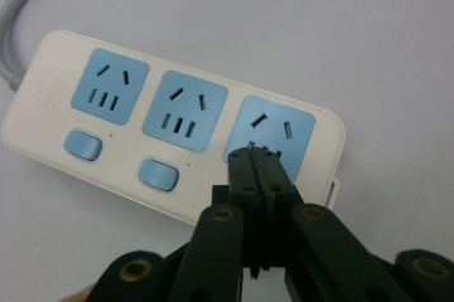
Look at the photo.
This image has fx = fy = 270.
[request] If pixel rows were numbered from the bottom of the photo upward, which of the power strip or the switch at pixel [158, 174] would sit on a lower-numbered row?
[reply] the switch
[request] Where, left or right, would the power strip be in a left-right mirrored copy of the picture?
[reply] right
